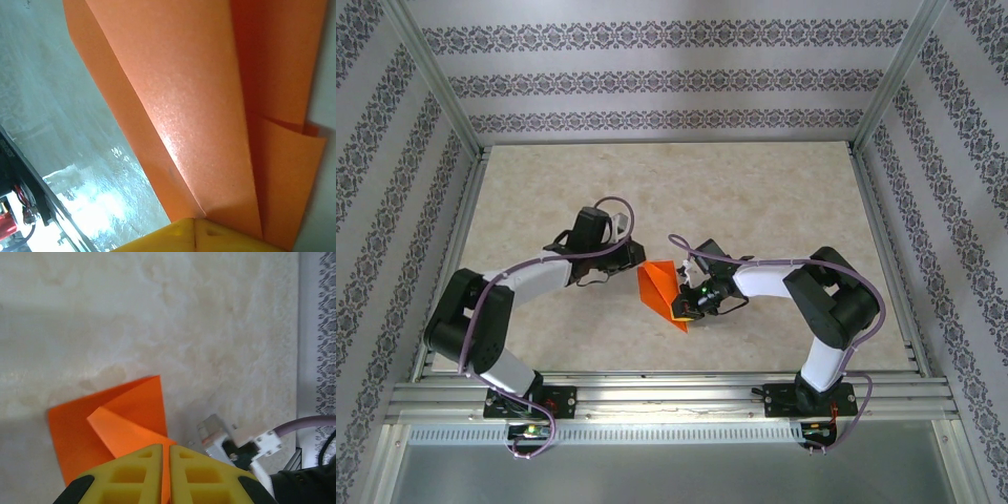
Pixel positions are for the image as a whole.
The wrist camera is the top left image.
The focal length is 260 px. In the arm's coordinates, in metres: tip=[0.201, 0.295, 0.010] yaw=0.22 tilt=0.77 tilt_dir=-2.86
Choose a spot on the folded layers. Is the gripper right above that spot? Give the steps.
Folded layers: at (212, 90)
Spot straight below the gripper: (198, 229)
Offset right in the picture: about 0.007 m
Offset up in the picture: about 0.055 m
Picture right, in the arm's axes = (cos(yaw), sin(yaw)) = (cos(0.22), sin(0.22)) = (0.976, 0.218)
Picture up, in the arm's axes = (-sin(yaw), cos(yaw)) = (-0.218, 0.976)
Move = offset right * picture right + offset up * picture up = 0.007 * (0.976, 0.218) + 0.055 * (-0.218, 0.976) = (-0.005, 0.055) m
Goal = tip + move = (0.201, 0.295) + (-0.005, 0.055) = (0.196, 0.350) m
Distance to move = sqrt((-0.005)^2 + 0.055^2) = 0.055 m
Lined up (within 0.02 m)? 0.055 >= 0.02, so no
